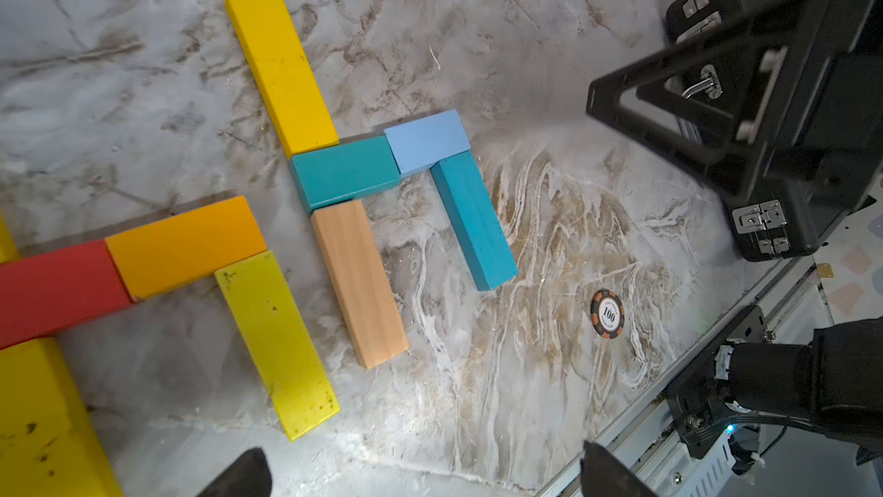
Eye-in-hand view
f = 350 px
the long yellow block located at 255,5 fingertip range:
0.230m
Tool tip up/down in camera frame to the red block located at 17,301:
up
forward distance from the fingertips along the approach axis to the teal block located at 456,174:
0.178m
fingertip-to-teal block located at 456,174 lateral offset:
0.022m right
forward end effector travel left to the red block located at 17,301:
0.056m
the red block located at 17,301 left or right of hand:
left
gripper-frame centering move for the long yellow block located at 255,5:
0.093m left and 0.121m up
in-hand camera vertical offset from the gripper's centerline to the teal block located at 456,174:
0.032m up
